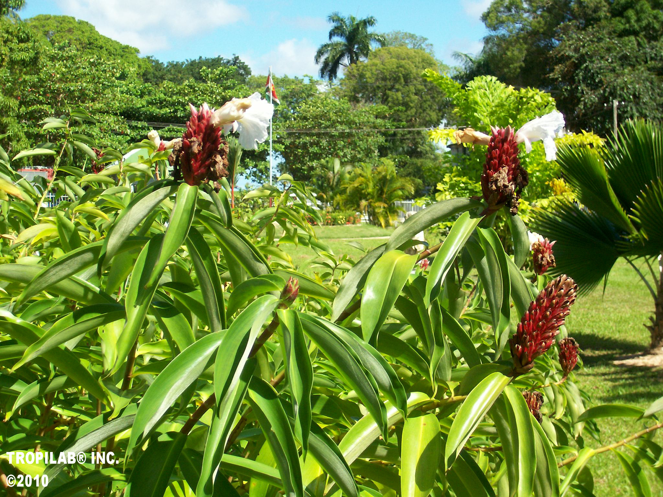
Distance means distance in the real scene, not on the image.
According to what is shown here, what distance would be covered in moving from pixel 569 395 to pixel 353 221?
18.4 meters

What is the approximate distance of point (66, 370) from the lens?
2.78 ft

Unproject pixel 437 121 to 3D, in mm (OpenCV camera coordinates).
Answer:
(7861, -9422, 38688)

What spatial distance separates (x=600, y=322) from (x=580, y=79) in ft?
51.2

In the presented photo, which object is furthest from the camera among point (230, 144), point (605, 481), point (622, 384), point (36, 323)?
point (622, 384)

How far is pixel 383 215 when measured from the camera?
1952 centimetres

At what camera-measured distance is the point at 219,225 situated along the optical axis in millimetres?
791

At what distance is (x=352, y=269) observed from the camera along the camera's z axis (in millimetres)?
867

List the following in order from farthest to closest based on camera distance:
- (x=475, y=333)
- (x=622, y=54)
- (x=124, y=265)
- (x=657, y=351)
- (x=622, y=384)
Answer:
(x=622, y=54), (x=657, y=351), (x=622, y=384), (x=475, y=333), (x=124, y=265)

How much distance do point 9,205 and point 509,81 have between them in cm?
2604

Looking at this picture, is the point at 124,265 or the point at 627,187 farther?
the point at 627,187

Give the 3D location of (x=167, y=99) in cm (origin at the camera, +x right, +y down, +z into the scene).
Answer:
(-733, -665, 2328)

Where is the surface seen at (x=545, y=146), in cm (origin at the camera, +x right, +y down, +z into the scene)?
(45, -22, 111)

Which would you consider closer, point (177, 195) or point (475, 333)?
point (177, 195)

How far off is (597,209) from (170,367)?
207 inches

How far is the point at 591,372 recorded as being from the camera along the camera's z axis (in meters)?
5.41

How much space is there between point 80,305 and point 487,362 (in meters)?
0.88

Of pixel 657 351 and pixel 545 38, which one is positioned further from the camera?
pixel 545 38

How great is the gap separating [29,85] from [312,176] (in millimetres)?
13015

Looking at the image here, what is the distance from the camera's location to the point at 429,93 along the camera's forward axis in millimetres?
38531

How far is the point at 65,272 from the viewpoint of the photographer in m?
0.77

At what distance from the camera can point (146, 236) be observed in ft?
2.98

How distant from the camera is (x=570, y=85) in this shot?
20594 millimetres
